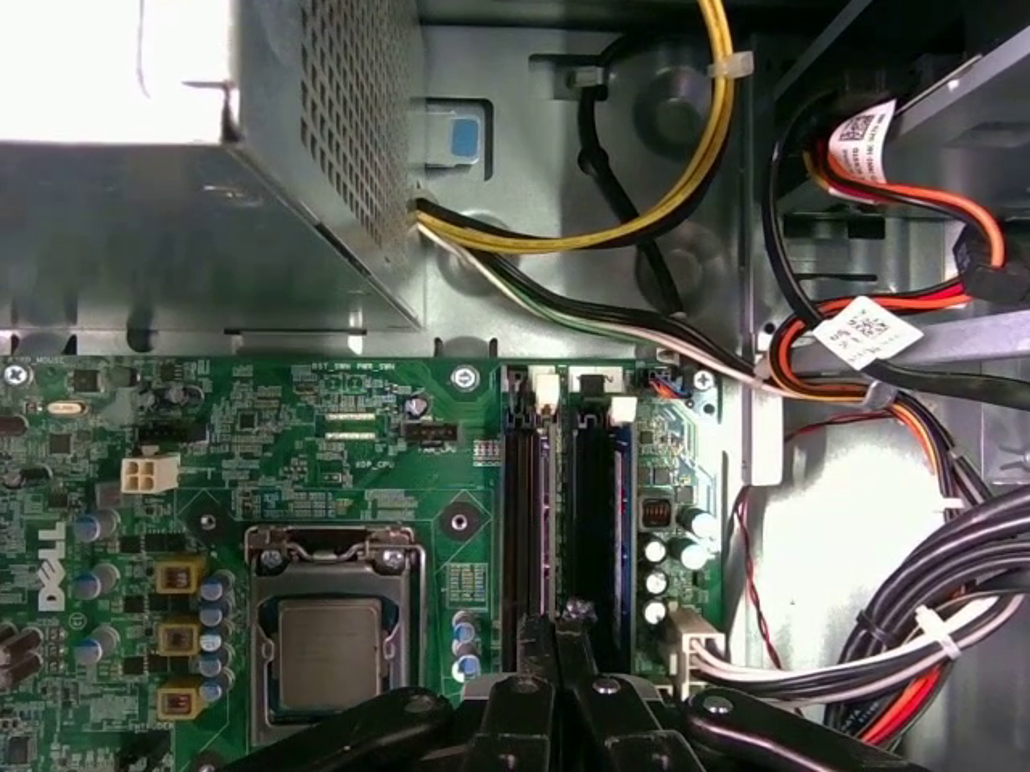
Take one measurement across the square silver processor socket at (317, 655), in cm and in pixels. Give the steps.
Actual size ≈ 3.0 cm
Edge pixels: (277, 655), (380, 655)
Apparent size = 380 - 277 = 103 px
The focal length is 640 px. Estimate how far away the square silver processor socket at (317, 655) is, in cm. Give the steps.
Depth = focal length · actual size / apparent size = 640 · 3.0 / 103 = 18.6 cm
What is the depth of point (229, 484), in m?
0.190
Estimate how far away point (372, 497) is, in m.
0.192
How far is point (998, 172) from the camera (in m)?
0.162
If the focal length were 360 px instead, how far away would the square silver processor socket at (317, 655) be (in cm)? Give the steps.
Depth = focal length · actual size / apparent size = 360 · 3.0 / 103 = 10.5 cm
